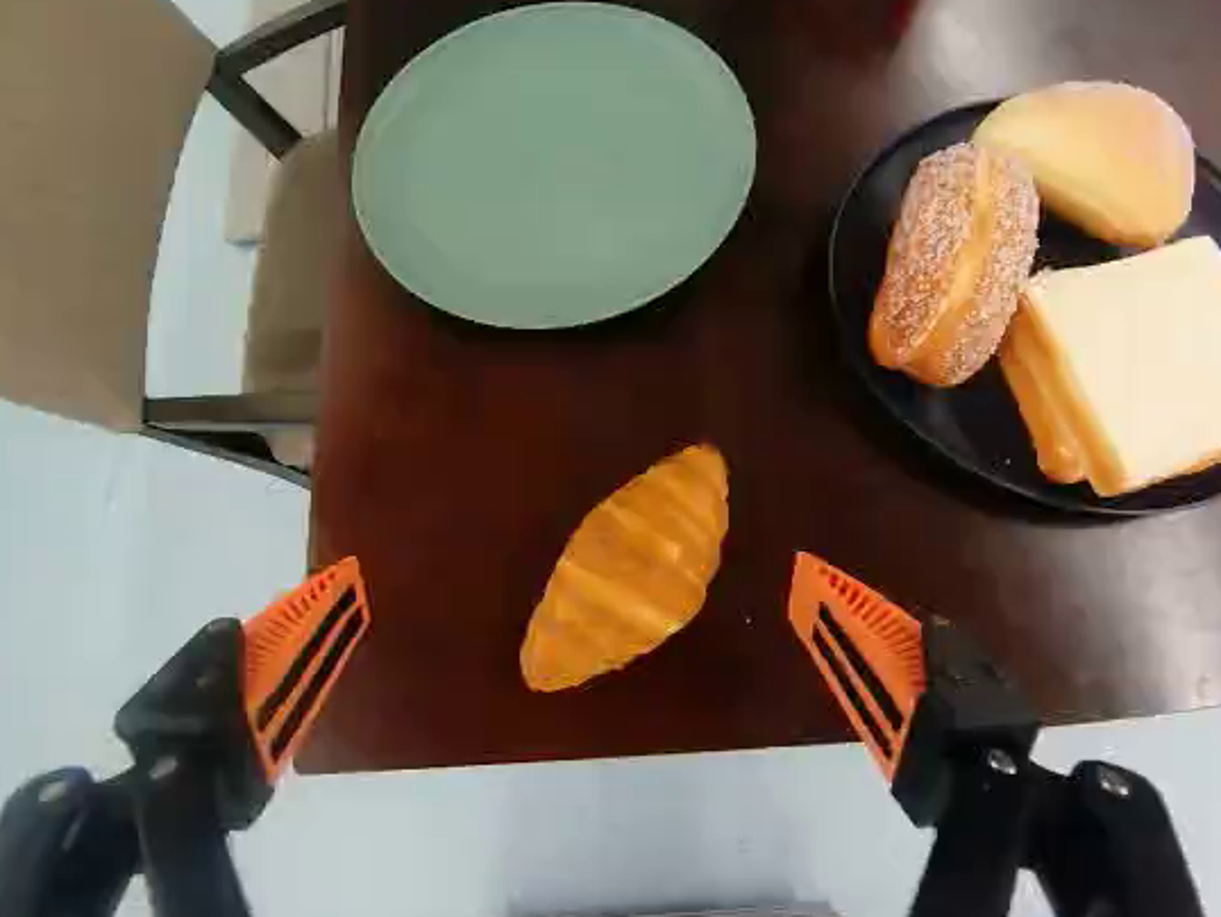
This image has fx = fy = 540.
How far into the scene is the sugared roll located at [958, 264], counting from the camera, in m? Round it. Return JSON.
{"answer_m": 0.25}
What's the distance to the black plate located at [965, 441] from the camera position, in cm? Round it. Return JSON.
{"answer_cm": 29}
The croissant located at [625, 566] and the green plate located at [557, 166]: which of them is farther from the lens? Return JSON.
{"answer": "green plate"}
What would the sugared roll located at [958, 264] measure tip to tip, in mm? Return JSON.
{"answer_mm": 130}
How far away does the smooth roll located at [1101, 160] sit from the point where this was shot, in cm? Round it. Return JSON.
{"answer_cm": 27}
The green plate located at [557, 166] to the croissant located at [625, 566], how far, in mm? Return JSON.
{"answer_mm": 266}
